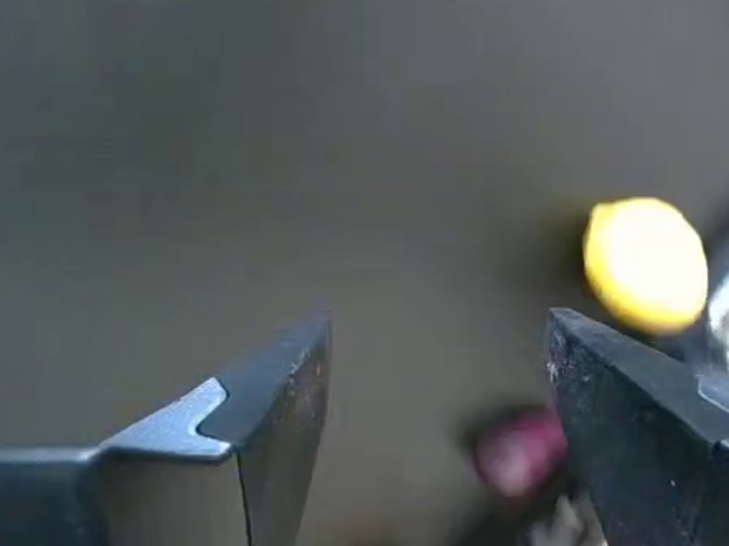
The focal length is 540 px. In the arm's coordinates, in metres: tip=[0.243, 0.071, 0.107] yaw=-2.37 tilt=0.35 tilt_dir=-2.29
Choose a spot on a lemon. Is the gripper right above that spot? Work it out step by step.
Lemon: pixel (644, 251)
Going straight down, the gripper lands at: (327, 202)
Error right in the image ≈ 0.138 m
Error up in the image ≈ -0.027 m
Image right, in the arm's axes = (cos(yaw), sin(yaw)) = (cos(-2.37), sin(-2.37)) = (-0.717, -0.697)
Image up, in the arm's axes = (-sin(yaw), cos(yaw)) = (0.697, -0.717)
Move = error right × image right + error up × image up = 0.138 × (-0.717, -0.697) + (-0.027) × (0.697, -0.717) = (-0.118, -0.077) m
Target = tip + move = (0.243, 0.071) + (-0.118, -0.077) = (0.125, -0.006) m
Distance to move = √((-0.118)² + (-0.077)²) = 0.141 m
Lined up (within 0.02 m)? 0.141 ≥ 0.02, so no
